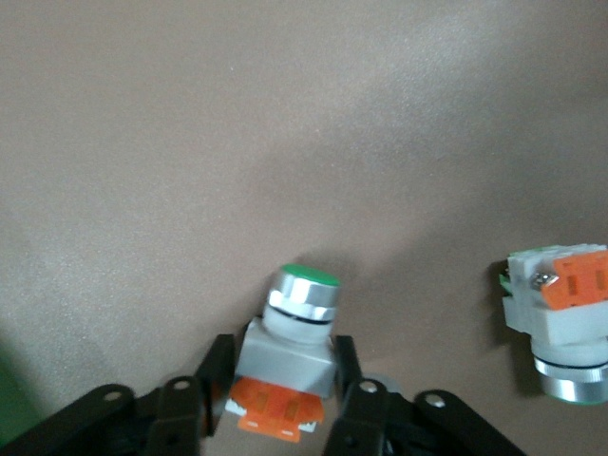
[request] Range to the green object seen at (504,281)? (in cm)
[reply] 16.7
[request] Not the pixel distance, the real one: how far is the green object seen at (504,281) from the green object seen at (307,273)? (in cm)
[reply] 9.3
